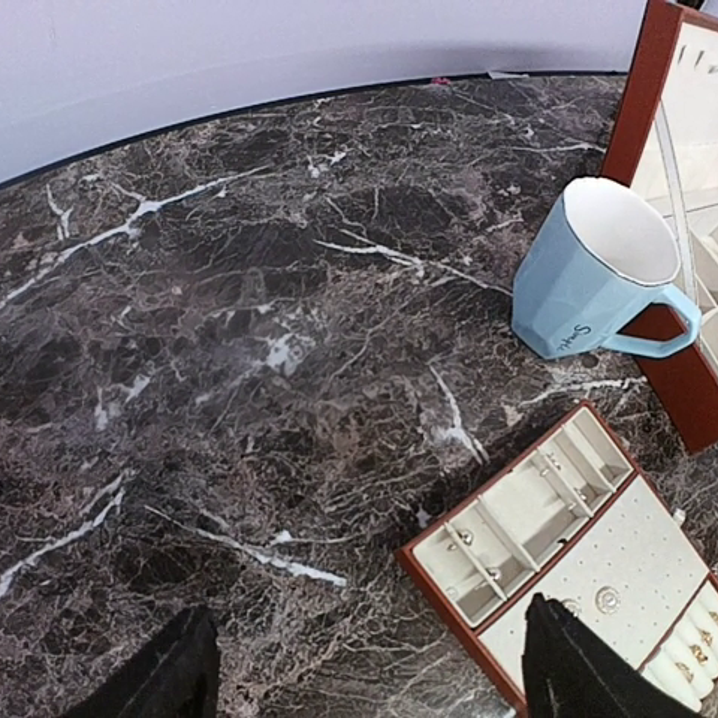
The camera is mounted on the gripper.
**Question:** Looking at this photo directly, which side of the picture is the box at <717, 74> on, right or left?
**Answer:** Right

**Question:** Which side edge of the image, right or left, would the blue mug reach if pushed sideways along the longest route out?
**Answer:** Left

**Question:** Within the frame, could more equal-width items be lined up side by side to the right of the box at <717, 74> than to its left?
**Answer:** No

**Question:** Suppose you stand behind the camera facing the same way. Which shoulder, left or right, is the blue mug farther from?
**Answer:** Left

